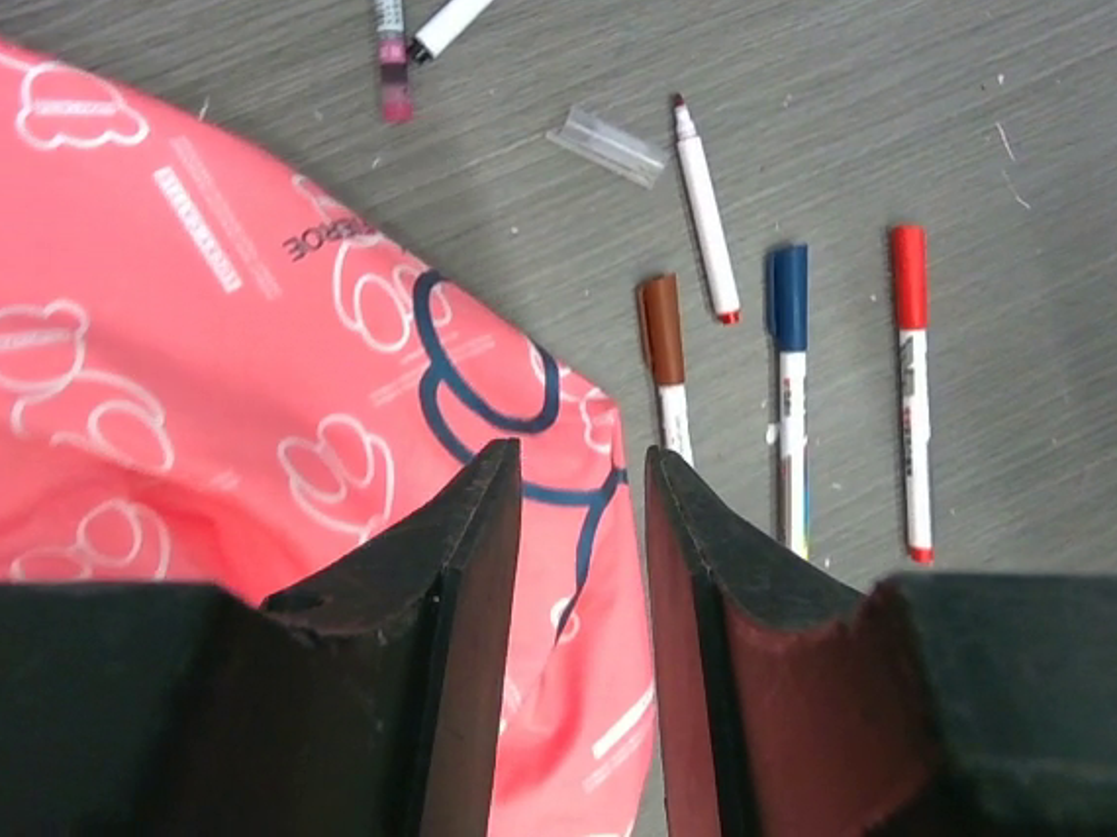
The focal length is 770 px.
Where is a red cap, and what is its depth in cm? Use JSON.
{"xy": [906, 238], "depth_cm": 30.2}
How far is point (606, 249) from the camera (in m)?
0.290
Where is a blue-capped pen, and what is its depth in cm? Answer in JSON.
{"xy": [788, 263], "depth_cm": 29.4}
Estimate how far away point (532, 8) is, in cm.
27.5
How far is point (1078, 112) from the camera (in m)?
0.319
